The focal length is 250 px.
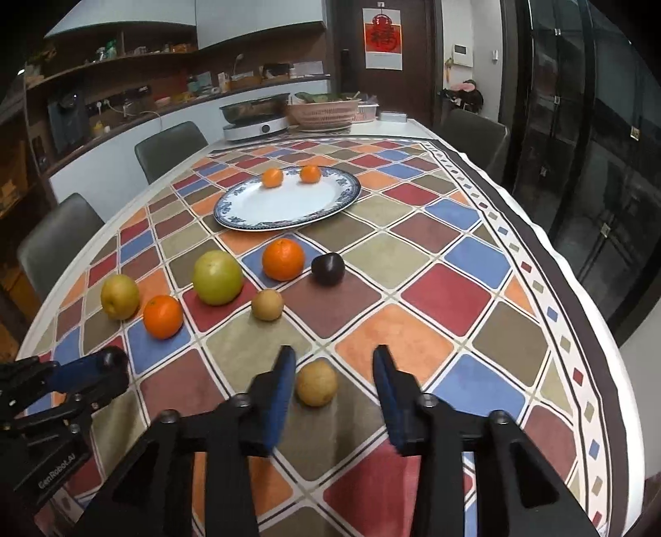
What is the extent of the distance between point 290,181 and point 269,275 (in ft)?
0.804

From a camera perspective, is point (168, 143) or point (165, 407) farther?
point (168, 143)

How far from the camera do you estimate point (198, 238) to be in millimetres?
305

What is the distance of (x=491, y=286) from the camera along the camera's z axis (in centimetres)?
21.7

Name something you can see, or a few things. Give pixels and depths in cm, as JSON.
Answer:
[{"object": "brown fruit", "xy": [317, 382], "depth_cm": 14.5}]

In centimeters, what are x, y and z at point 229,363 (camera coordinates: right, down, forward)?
(-8.0, 5.9, 17.6)

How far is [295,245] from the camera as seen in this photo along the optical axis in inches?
8.85

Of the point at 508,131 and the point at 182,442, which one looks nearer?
the point at 182,442

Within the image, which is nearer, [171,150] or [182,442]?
[182,442]

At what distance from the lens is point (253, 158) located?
552 mm

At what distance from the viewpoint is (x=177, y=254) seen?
283 millimetres

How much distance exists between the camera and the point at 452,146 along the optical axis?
651mm

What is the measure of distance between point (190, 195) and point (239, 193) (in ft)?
0.494

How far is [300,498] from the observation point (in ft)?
0.352

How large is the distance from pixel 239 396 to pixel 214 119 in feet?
6.837

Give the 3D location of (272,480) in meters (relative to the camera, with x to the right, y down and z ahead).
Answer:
(-0.037, 0.116, 0.116)

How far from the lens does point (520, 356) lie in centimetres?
16.1

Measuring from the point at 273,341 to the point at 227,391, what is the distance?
0.053m
